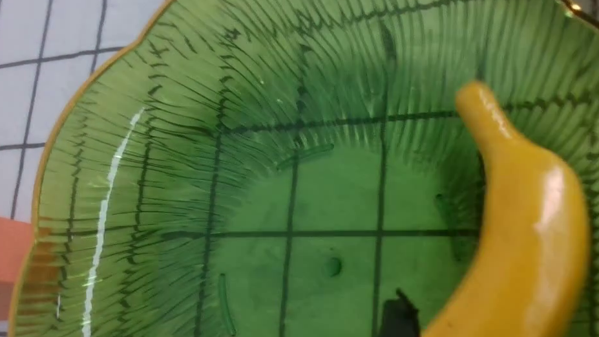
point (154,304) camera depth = 259 mm
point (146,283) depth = 261 mm
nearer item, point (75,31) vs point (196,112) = Point (196,112)
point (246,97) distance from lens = 265 mm
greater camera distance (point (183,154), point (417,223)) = Point (183,154)
